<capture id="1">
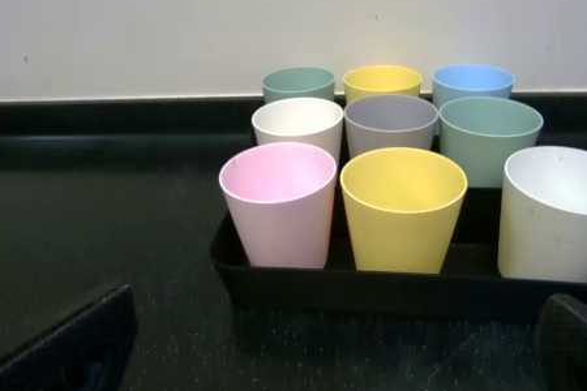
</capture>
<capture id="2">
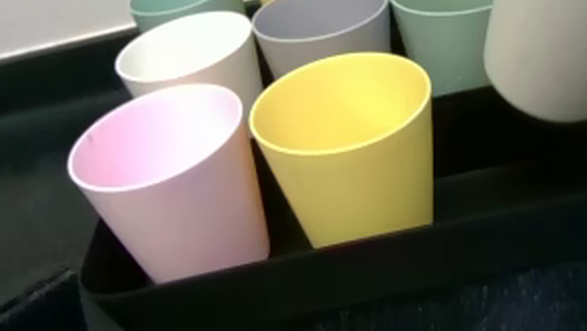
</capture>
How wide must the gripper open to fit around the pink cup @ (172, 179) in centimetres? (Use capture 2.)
6.7

